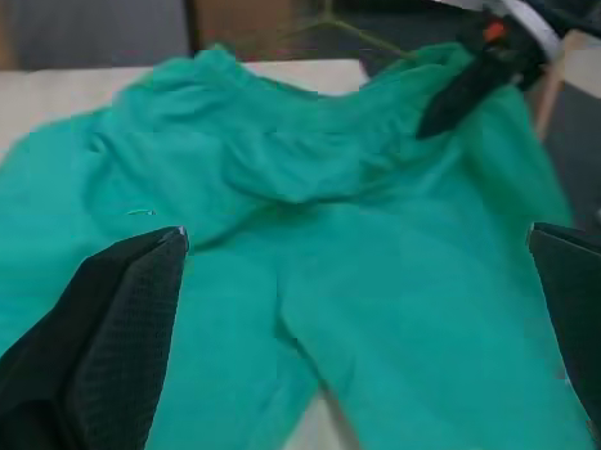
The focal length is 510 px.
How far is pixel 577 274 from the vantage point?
88mm

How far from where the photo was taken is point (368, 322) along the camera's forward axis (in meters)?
0.267

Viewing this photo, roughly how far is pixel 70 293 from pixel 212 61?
35.4 cm

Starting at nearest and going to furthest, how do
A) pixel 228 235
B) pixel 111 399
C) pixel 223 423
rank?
pixel 111 399 < pixel 223 423 < pixel 228 235

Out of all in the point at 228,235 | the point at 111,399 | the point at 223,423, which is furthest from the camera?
the point at 228,235

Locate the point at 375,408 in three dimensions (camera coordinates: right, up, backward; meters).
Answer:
(0.033, -0.080, -0.225)

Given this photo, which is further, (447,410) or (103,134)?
(103,134)

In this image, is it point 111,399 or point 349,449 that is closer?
point 111,399

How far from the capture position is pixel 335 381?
23.7cm

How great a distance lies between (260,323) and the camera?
10.68 inches

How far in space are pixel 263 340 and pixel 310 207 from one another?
11.1 cm

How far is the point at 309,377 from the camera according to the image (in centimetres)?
25.0

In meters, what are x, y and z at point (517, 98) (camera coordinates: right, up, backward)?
(0.144, 0.084, -0.327)

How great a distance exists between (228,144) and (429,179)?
141 millimetres

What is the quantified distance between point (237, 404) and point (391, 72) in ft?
0.871

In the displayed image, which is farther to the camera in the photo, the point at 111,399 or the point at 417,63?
the point at 417,63

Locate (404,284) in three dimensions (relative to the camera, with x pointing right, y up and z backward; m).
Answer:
(0.059, -0.034, -0.288)

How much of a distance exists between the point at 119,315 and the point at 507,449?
193mm

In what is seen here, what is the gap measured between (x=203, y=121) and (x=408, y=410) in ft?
0.820

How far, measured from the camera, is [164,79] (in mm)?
391

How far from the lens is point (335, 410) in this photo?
9.42 inches

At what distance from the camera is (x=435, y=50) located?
0.370 m

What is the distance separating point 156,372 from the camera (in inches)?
3.38
